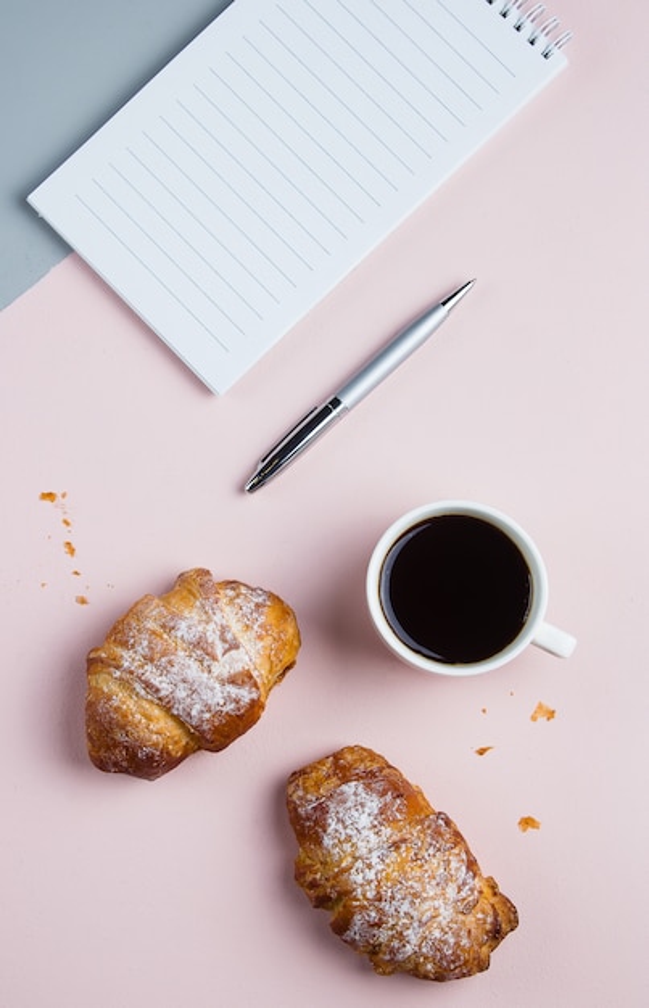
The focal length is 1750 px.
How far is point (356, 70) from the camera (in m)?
0.82
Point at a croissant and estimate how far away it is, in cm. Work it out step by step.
Pixel: (392, 870)
Edge pixels: (303, 768), (480, 970)
Size in pixels = √((480 - 303)² + (970 - 768)²) = 269 px
Physical size ≈ 11.7 cm
Distance = focal length · physical size / size in pixels = 1750 · 11.7 / 269 = 76.1 cm
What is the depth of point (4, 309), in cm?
82.3
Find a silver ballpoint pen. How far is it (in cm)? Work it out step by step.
Pixel: (353, 390)
Edge pixels: (245, 488), (474, 280)
Size in pixels = √((474 - 245)² + (488 - 280)²) = 309 px
Physical size ≈ 14.2 cm
Distance = focal length · physical size / size in pixels = 1750 · 14.2 / 309 = 80.4 cm
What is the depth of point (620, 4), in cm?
83.3
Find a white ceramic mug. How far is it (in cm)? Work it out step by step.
Pixel: (532, 603)
Edge pixels: (372, 553), (575, 641)
Size in pixels = √((575 - 372)² + (641 - 553)²) = 221 px
Physical size ≈ 9.6 cm
Distance = focal length · physical size / size in pixels = 1750 · 9.6 / 221 = 76.0 cm
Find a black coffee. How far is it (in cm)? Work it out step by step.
Pixel: (456, 590)
Edge pixels: (388, 554), (522, 623)
Size in pixels = √((522 - 388)² + (623 - 554)²) = 151 px
Physical size ≈ 6.6 cm
Distance = focal length · physical size / size in pixels = 1750 · 6.6 / 151 = 76.5 cm
